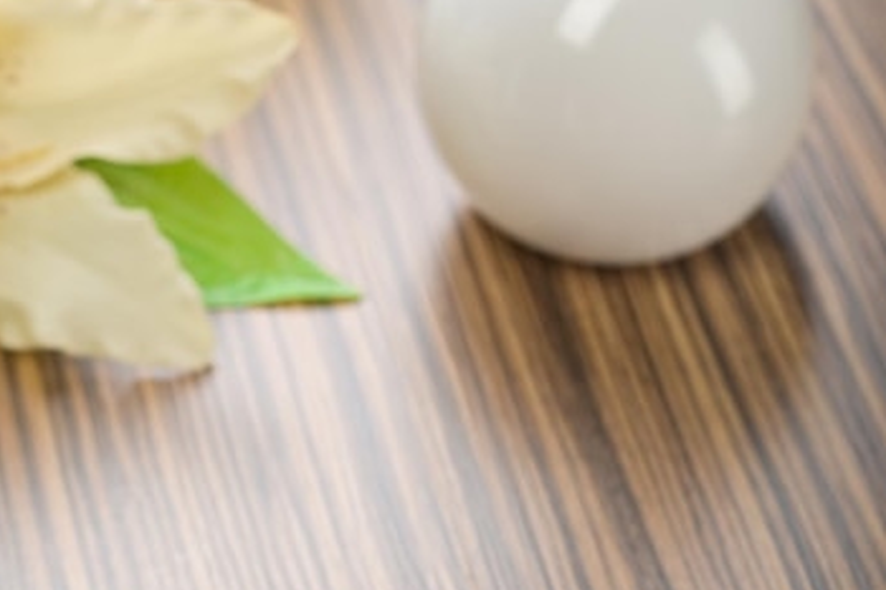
distance from the white plastic bottle @ [618, 21] to the lily petal @ [74, 274] is roughly 0.14 metres
